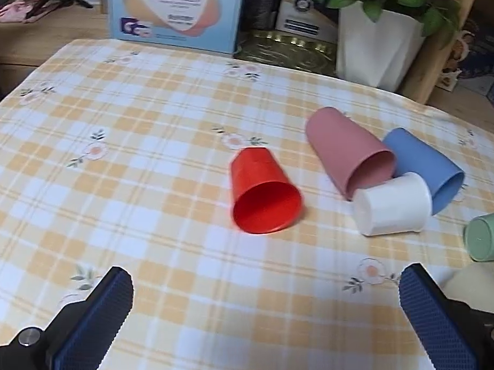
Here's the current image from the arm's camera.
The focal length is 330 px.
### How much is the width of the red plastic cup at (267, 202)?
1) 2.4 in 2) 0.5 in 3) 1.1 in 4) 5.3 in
1

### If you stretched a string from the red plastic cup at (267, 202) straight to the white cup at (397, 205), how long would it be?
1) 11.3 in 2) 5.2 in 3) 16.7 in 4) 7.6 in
2

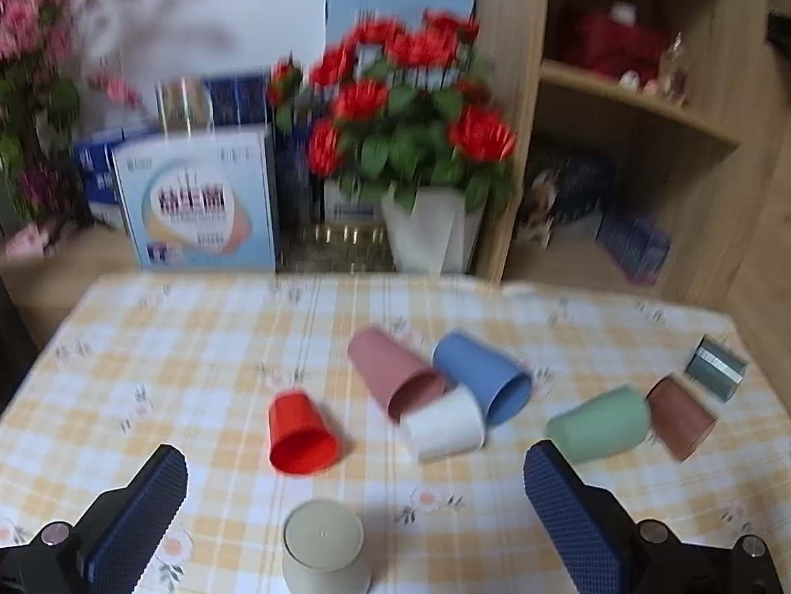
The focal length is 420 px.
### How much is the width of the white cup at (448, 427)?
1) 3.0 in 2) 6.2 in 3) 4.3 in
1

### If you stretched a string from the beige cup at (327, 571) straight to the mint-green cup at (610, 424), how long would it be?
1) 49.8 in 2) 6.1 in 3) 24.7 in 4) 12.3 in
4

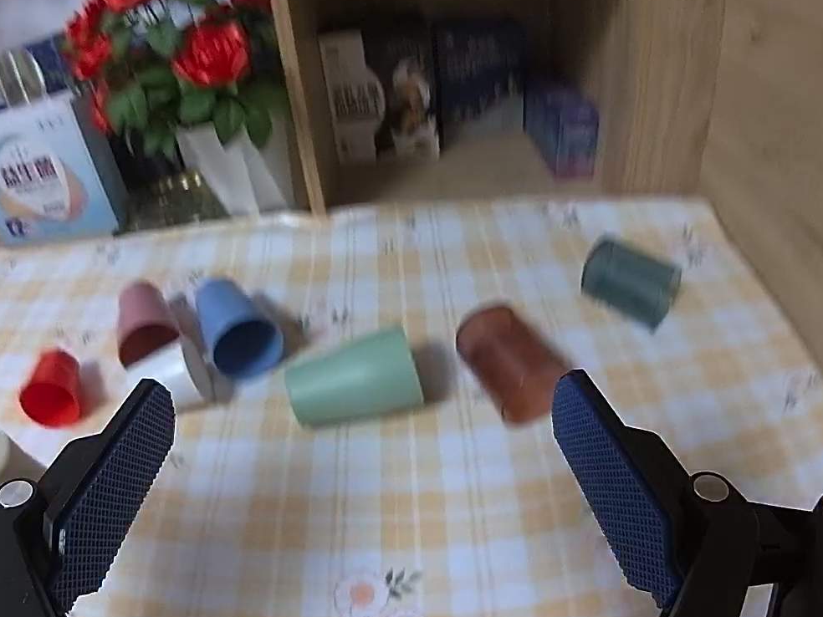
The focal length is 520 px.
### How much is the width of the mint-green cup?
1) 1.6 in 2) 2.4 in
2

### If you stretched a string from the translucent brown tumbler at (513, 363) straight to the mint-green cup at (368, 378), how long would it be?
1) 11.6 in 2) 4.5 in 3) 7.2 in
2

